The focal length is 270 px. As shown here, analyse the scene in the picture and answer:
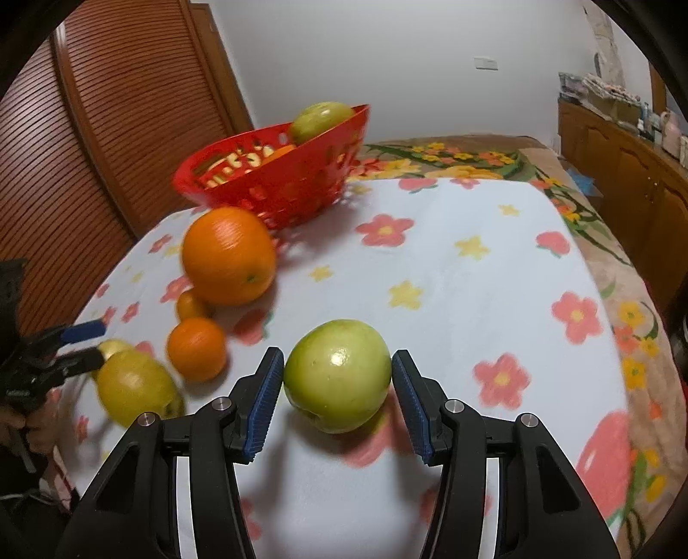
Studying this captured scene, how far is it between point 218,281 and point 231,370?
2.49 inches

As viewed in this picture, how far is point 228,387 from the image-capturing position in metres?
0.161

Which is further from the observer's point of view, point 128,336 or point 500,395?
point 128,336

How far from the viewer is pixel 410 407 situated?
3.49 inches

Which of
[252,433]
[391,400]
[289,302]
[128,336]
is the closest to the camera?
[252,433]

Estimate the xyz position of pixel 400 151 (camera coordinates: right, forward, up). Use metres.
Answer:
(0.295, 1.097, 0.620)

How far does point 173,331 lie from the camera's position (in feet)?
0.514

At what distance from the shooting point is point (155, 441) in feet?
0.177

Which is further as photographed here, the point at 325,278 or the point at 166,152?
the point at 166,152

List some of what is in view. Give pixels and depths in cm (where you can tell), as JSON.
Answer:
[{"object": "louvred wooden door", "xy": [108, 129]}, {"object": "red perforated basket", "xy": [275, 185], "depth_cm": 20.8}, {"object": "green apple", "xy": [338, 374], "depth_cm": 10.2}, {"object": "flowered bedspread", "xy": [452, 159], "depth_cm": 95.0}]

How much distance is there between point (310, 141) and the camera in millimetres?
182

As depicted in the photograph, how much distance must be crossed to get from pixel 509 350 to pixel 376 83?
205.2 centimetres

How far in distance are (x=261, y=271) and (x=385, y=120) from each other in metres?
2.027

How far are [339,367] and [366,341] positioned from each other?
1.7 centimetres

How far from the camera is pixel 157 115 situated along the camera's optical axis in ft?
2.252

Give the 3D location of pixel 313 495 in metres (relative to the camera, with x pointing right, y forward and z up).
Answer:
(-0.012, 0.103, -0.107)

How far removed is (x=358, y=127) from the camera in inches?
8.39

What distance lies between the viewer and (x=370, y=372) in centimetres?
10.6
